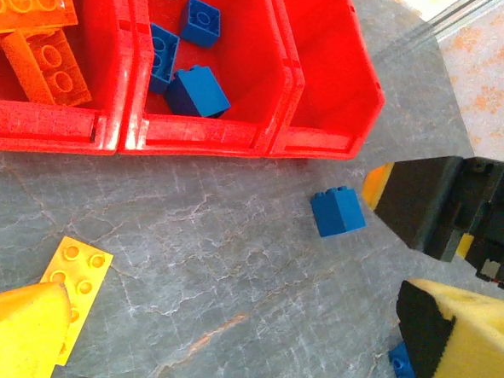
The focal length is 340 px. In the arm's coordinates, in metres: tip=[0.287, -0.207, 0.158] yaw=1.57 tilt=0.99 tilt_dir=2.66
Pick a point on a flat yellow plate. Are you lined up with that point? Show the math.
Flat yellow plate: pixel (77, 280)
Where the gripper would land if lowered straight down: (98, 306)
Error right in the image ≈ -0.017 m
Error up in the image ≈ 0.014 m
Image right, in the arm's axes = (cos(yaw), sin(yaw)) = (cos(1.57), sin(1.57)) = (0.001, 1.000)
Image up, in the arm's axes = (-sin(yaw), cos(yaw)) = (-1.000, 0.001)
Move = error right × image right + error up × image up = -0.017 × (0.001, 1.000) + 0.014 × (-1.000, 0.001) = (-0.014, -0.017) m
Goal = tip + move = (0.287, -0.207) + (-0.014, -0.017) = (0.273, -0.224) m
Distance to move = √((-0.014)² + (-0.017)²) = 0.022 m
Lined up (within 0.02 m)? 0.022 ≥ 0.02, so no
